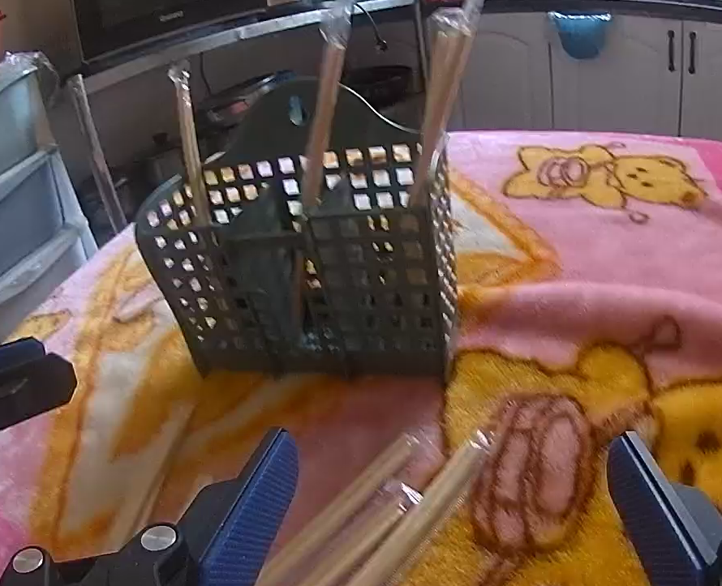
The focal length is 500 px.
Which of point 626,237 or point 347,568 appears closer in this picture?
point 347,568

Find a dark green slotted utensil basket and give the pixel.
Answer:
(312,273)

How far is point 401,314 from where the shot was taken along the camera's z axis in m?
0.259

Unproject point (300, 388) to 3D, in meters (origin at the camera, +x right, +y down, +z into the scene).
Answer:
(-0.037, 0.057, 0.296)

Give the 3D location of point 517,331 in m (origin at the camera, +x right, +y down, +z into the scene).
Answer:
(0.095, 0.023, 0.295)

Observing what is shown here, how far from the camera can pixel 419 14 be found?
4.795 feet

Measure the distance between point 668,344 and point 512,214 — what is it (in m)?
0.206

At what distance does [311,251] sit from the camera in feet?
0.804

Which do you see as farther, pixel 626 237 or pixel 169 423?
pixel 626 237

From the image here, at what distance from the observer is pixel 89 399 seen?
333mm

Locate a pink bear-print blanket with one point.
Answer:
[661, 281]

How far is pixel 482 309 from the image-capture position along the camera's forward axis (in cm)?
31.5

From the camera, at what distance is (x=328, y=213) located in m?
0.235

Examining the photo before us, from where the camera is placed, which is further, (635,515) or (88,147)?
(88,147)

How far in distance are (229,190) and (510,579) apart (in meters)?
0.287

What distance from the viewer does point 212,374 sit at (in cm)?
32.5

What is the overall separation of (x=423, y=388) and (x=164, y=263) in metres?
0.169

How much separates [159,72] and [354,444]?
1.311 m

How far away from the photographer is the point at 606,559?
0.164m
